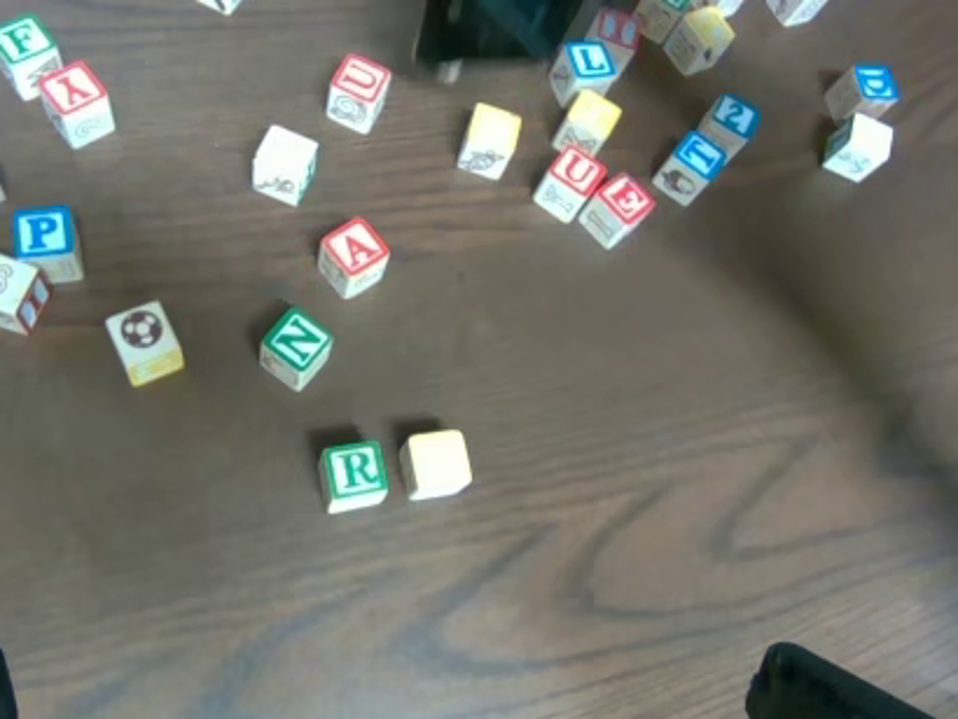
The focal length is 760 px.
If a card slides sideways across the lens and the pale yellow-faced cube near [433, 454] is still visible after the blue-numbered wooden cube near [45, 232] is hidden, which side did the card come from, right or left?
Left.
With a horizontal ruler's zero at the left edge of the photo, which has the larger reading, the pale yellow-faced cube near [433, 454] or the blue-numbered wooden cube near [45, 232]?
The pale yellow-faced cube.
